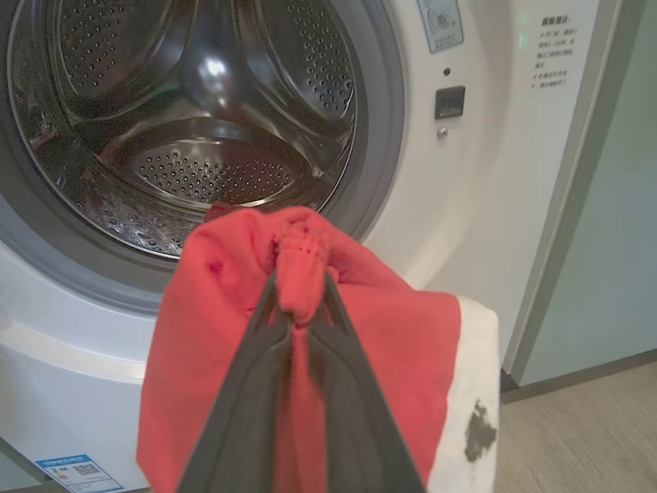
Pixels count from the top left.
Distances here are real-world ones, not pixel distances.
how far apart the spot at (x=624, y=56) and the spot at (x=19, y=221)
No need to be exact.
roughly 47 centimeters

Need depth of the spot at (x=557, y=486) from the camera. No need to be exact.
roughly 48 centimeters

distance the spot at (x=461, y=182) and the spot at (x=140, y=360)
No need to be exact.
roughly 35 centimeters

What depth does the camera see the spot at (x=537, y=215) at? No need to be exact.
roughly 33 centimeters

